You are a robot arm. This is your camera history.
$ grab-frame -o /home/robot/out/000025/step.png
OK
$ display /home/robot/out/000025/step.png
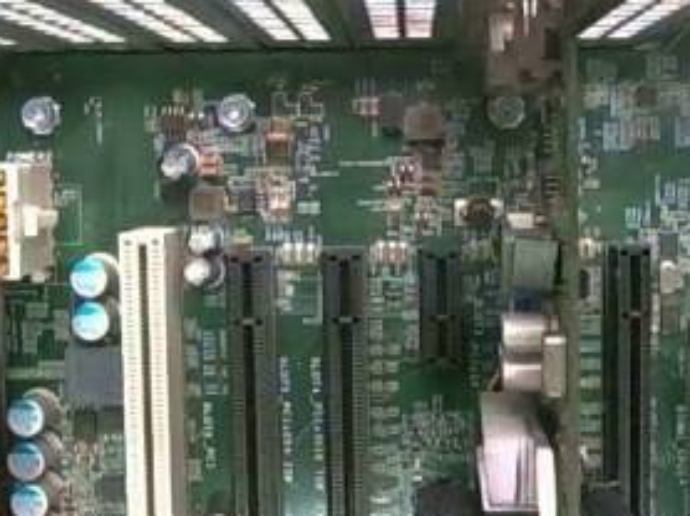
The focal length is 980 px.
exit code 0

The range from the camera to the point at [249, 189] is 21 cm.
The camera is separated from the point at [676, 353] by 21 cm.
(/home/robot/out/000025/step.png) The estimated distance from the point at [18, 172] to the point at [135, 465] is 6 cm.
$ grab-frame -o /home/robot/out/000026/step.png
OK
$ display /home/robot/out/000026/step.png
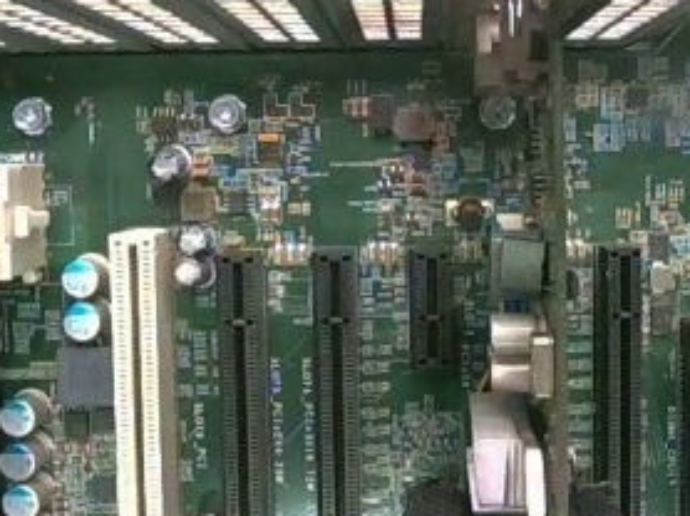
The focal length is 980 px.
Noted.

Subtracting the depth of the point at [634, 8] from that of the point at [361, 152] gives 6 cm.
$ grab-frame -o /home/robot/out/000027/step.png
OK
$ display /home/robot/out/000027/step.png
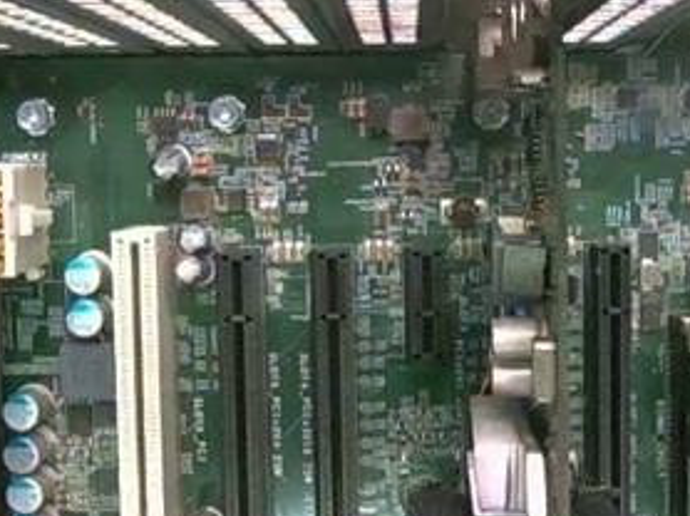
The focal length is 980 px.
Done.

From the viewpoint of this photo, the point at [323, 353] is 22 cm away.
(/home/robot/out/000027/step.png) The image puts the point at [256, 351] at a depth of 22 cm.
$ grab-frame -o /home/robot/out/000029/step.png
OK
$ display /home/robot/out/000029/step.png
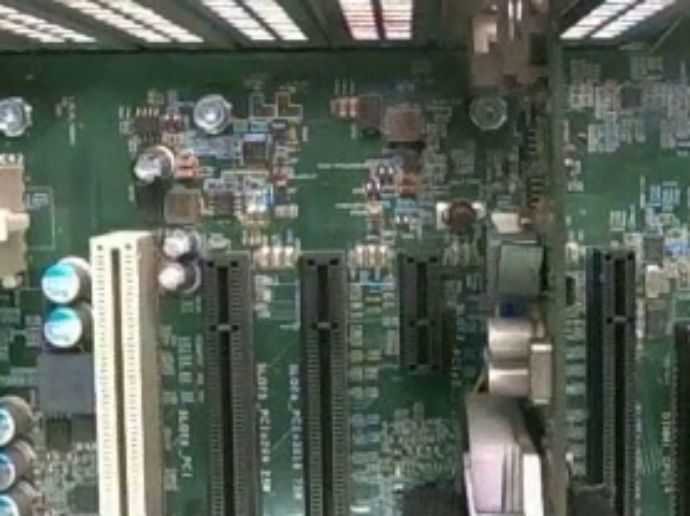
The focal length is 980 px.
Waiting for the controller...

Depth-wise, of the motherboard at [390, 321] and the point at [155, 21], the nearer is the point at [155, 21].
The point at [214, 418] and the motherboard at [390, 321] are 4 cm apart.
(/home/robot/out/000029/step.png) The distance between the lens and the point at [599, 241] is 21 cm.
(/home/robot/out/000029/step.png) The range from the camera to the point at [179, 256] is 21 cm.
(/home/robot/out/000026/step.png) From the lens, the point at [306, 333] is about 22 cm away.
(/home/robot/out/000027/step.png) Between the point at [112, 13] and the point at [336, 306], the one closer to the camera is the point at [112, 13].
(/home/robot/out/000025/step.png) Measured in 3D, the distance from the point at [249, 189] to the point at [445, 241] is 4 cm.
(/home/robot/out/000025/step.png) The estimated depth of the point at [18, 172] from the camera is 20 cm.
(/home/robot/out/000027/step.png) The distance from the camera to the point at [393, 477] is 22 cm.
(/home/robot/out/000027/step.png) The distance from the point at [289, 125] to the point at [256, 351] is 5 cm.
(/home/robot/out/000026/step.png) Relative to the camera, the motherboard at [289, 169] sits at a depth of 21 cm.
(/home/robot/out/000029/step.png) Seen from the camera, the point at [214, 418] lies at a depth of 21 cm.
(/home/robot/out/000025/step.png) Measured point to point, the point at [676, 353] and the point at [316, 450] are 8 cm apart.
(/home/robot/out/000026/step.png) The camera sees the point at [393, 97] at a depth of 21 cm.
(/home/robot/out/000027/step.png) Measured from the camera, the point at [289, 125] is 22 cm away.
